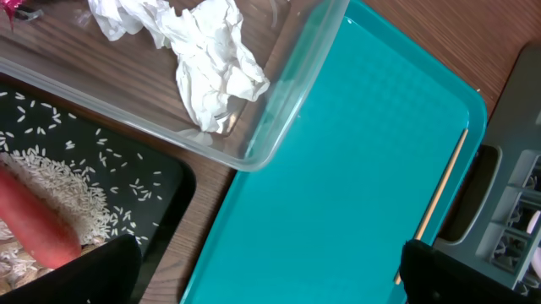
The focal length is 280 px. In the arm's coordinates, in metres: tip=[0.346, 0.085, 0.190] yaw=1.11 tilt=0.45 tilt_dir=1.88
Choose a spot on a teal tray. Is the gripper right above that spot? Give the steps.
Teal tray: at (318, 219)
Where the gripper would land: (206, 157)
Gap right in the image ≈ 0.132 m
Gap up in the image ≈ -0.083 m
Image right, in the arm's axes = (cos(yaw), sin(yaw)) = (cos(1.11), sin(1.11)) = (0.445, 0.896)
Image up, in the arm's axes = (-sin(yaw), cos(yaw)) = (-0.896, 0.445)
Move = gap right × image right + gap up × image up = 0.132 × (0.445, 0.896) + (-0.083) × (-0.896, 0.445) = (0.133, 0.081) m
Target = tip + move = (0.346, 0.085) + (0.133, 0.081) = (0.479, 0.166) m
Length of the move = √(0.133² + 0.081²) = 0.156 m
Lined up (within 0.02 m)? 0.156 ≥ 0.02, so no
